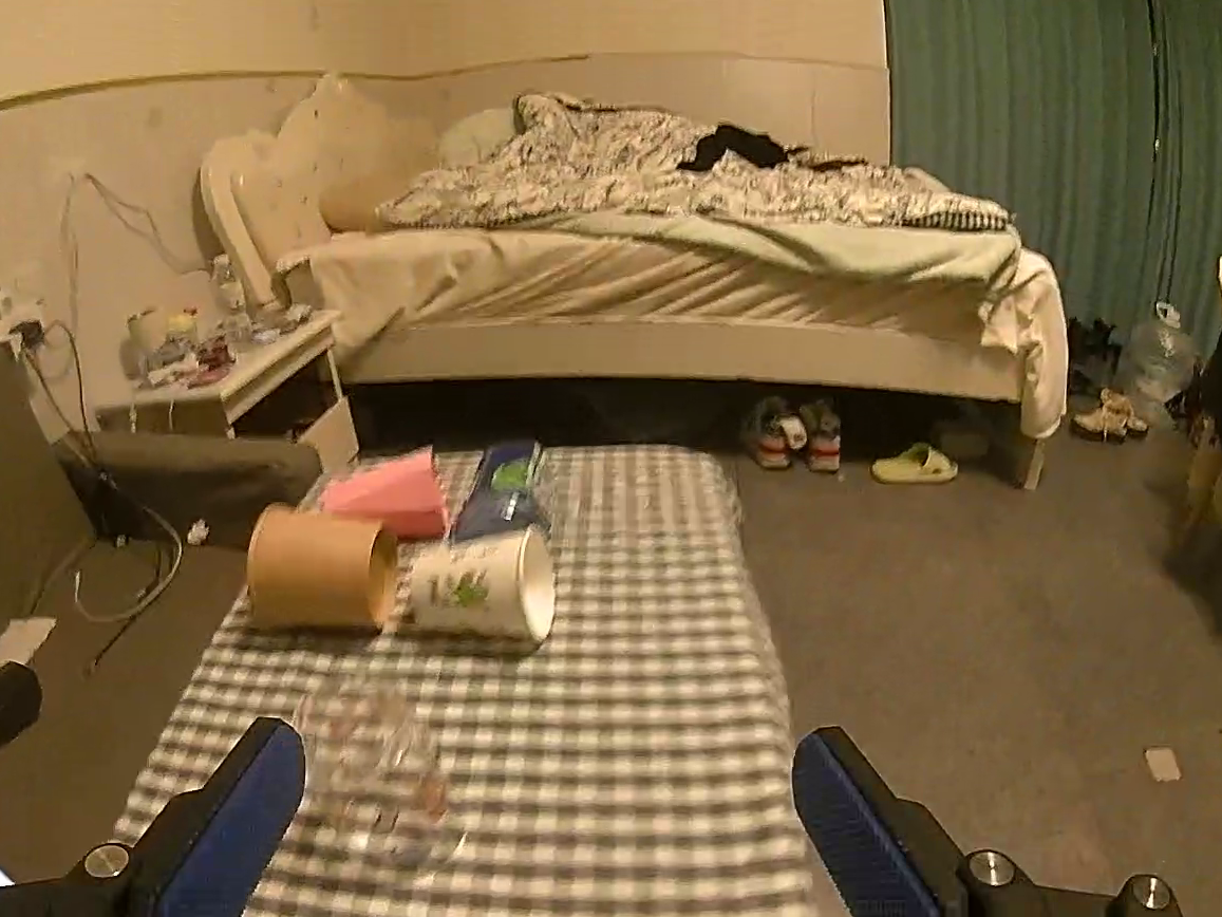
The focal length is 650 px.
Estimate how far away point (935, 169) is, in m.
2.185
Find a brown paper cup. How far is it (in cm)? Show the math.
Pixel: (314, 568)
Endpoints: (320, 626), (323, 513)
Size in the image = √((323 - 320)² + (626 - 513)²) = 113 px
True size ≈ 7.8 cm
Distance = focal length × true size / size in the image = 650 × 7.8 / 113 = 44.9 cm
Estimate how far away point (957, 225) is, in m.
1.131
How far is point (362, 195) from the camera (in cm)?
163.0
